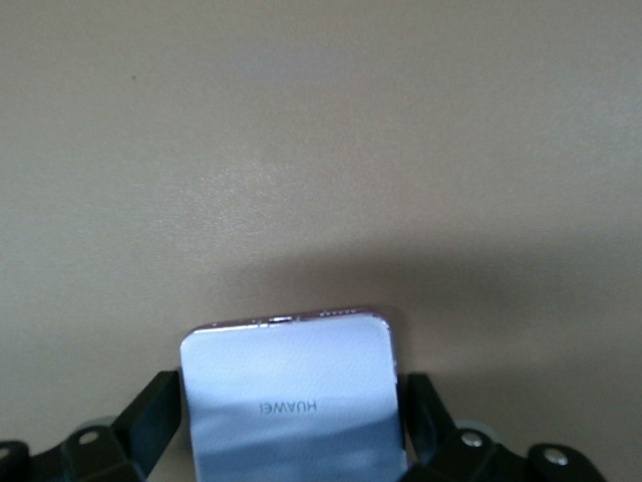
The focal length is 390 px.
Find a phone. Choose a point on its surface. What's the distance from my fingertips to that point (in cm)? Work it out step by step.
Where the fingertips would meet: pixel (297, 384), depth ≈ 16.4 cm
Phone: pixel (293, 402), depth ≈ 13.5 cm
Ahead = object depth − fingertip depth = 13.5 − 16.4 = -2.9 cm
Right of the fingertips ≈ 0.0 cm
Down from the fingertips ≈ -0.4 cm
Straight-line distance = √(ahead² + right² + down²) = √((-2.9)² + 0.0² + (-0.4)²) = 2.9 cm
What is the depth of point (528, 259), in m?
0.145
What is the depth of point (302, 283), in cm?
15.1
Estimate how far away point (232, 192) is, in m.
0.152
